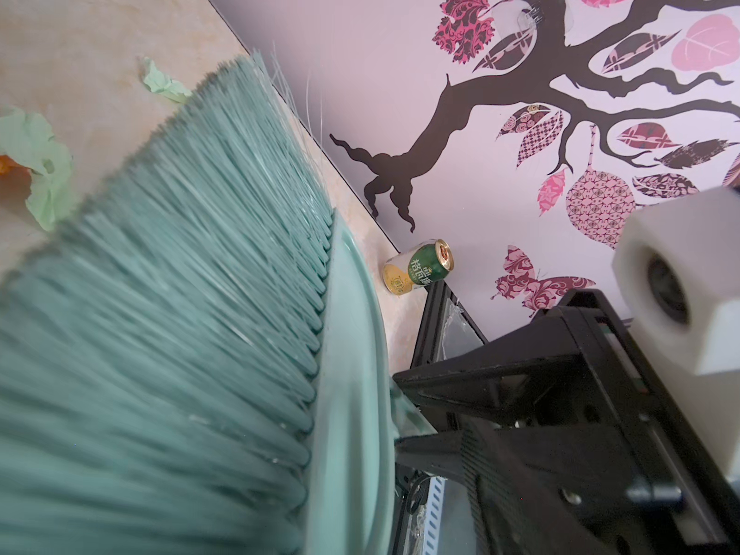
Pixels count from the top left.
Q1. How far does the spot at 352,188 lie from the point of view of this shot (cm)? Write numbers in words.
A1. sixty-five centimetres

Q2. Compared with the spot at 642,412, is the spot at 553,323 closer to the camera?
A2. no

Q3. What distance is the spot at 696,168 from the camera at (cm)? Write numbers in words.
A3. forty-seven centimetres

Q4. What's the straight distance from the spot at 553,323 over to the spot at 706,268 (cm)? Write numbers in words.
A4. eight centimetres

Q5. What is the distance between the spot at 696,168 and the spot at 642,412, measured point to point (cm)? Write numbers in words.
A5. fifty-five centimetres

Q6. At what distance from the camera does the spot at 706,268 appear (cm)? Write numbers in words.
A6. seven centimetres

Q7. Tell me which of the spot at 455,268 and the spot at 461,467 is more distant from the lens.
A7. the spot at 455,268

